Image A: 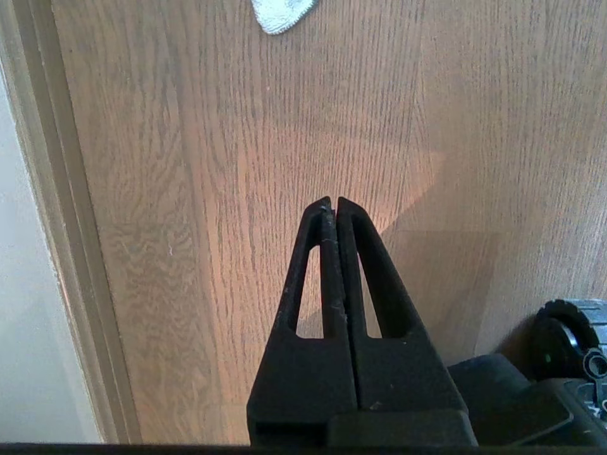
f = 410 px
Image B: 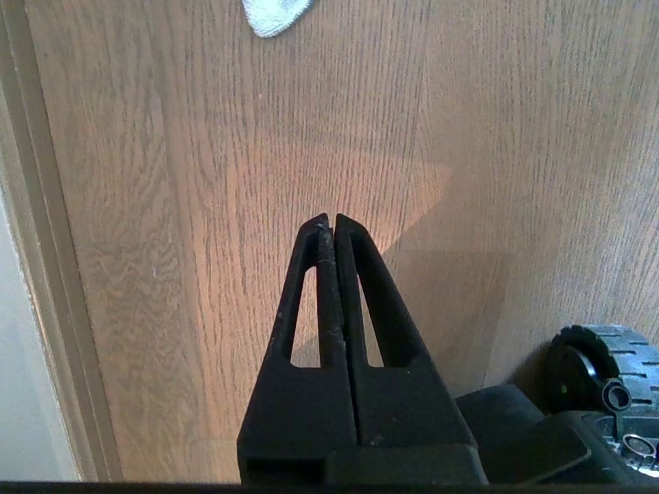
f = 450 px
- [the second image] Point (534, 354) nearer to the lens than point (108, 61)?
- nope
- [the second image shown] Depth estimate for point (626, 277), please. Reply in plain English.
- Maybe 0.55 m.
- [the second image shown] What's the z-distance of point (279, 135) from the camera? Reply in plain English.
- 0.46 m from the camera.
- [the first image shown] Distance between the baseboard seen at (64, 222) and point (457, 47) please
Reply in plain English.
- roughly 0.45 m
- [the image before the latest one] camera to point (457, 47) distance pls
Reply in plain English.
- About 0.43 m from the camera.
